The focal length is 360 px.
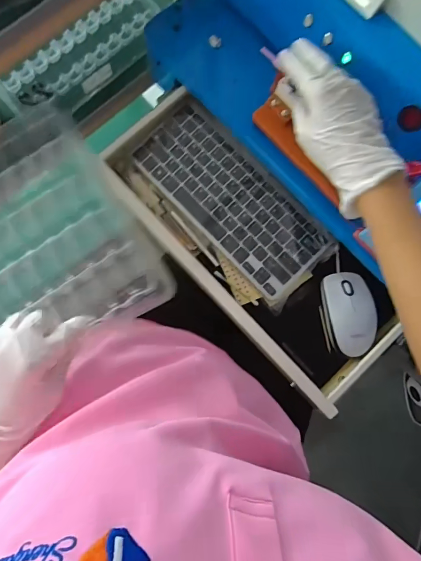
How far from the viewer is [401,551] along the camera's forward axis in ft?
0.732

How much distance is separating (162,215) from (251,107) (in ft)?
0.588

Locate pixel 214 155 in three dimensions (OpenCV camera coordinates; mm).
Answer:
(5, -171, 496)

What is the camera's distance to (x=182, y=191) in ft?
1.625

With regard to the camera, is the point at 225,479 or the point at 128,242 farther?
the point at 128,242

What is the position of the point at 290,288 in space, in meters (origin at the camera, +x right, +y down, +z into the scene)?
(0.105, 0.011, 0.480)

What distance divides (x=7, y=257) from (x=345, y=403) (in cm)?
71.9

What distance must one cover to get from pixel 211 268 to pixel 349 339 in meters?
0.197

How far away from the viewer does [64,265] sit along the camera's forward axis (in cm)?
36.4

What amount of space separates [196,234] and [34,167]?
0.673 ft

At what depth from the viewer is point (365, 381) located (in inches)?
29.65

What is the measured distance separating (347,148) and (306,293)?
0.691ft

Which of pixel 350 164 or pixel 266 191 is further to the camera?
pixel 266 191

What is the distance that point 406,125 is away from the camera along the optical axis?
15.43 inches

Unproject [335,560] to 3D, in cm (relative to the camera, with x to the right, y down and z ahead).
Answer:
(6.4, 14.4, 18.8)

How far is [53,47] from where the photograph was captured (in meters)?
0.519

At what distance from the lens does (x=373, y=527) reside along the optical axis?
0.749 ft

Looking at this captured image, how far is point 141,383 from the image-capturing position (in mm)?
335

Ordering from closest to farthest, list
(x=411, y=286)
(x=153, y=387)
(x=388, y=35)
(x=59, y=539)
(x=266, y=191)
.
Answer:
(x=59, y=539), (x=411, y=286), (x=153, y=387), (x=388, y=35), (x=266, y=191)

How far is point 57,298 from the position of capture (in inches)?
13.60

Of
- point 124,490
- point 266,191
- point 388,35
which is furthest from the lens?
point 266,191

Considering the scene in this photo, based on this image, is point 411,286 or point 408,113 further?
point 408,113

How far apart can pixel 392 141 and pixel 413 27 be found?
4.78 inches
